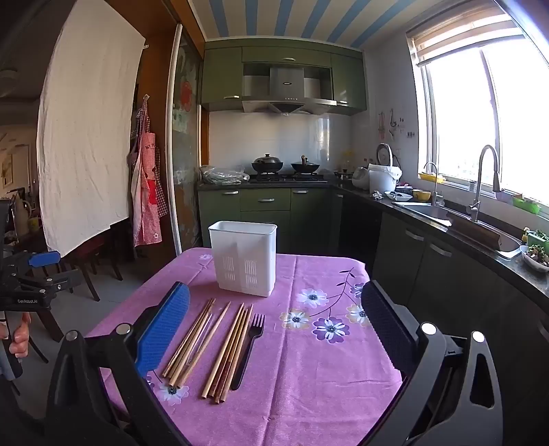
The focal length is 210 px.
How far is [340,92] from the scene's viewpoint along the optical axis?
5.953 feet

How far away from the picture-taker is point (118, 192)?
1.085 metres

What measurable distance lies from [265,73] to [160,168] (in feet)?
5.428

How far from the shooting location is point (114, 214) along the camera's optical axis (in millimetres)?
1051

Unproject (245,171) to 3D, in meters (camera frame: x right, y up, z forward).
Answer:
(-0.310, 0.628, 2.348)

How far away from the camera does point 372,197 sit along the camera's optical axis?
123.6cm

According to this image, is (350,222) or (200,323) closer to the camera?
(200,323)

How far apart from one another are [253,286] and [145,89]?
1571 millimetres

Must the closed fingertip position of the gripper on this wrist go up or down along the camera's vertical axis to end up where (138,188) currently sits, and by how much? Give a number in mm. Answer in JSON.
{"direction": "up", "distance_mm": 290}

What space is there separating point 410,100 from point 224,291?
6.416 feet

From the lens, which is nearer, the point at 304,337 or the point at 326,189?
the point at 304,337

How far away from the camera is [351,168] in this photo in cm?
228.4

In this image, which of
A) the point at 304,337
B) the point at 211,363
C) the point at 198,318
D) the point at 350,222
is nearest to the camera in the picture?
the point at 211,363

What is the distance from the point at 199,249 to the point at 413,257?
0.935 metres

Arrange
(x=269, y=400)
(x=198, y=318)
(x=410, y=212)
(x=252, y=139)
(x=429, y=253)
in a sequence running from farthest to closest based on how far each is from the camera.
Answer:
(x=252, y=139) > (x=410, y=212) > (x=429, y=253) > (x=198, y=318) > (x=269, y=400)

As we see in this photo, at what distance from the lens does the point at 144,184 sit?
1200 millimetres

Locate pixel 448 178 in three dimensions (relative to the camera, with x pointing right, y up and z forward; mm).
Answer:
(1313, 354, 1137)

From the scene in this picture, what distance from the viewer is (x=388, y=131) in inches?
66.07

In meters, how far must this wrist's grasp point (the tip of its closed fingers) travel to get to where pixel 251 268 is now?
0.328

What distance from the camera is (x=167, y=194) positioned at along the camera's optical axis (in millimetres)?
1300

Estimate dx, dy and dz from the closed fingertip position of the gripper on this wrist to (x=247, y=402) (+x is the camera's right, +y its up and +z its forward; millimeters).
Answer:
(-36, -210, 89)

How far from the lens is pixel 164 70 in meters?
1.062

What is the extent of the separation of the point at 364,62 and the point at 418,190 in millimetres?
1698

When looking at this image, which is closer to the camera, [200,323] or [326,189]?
[200,323]

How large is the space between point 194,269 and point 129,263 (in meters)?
1.958

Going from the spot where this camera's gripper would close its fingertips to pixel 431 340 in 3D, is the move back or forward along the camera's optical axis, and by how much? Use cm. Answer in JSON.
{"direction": "back", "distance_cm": 7.5}

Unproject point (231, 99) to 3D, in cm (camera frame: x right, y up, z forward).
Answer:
(-40.7, 124.2, 177.3)
